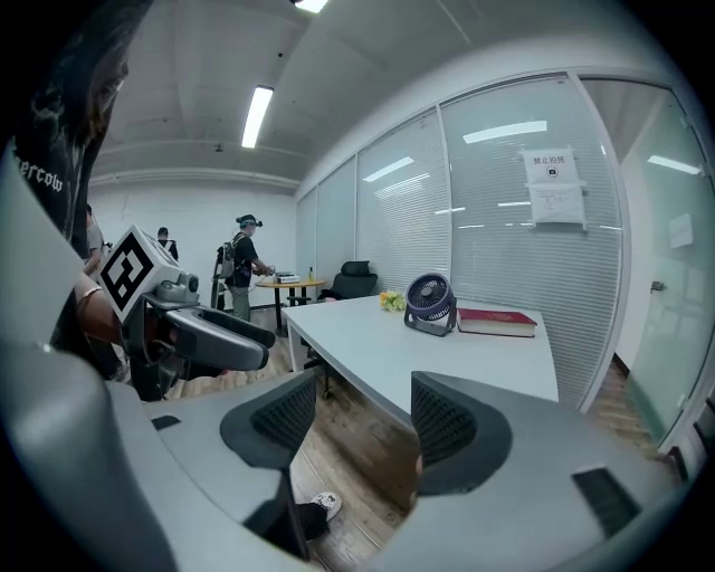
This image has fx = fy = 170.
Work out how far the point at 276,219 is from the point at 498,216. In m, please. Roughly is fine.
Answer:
3.9
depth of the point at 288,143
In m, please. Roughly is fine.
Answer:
2.7
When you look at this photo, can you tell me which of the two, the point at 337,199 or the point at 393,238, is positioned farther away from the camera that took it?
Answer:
point at 337,199
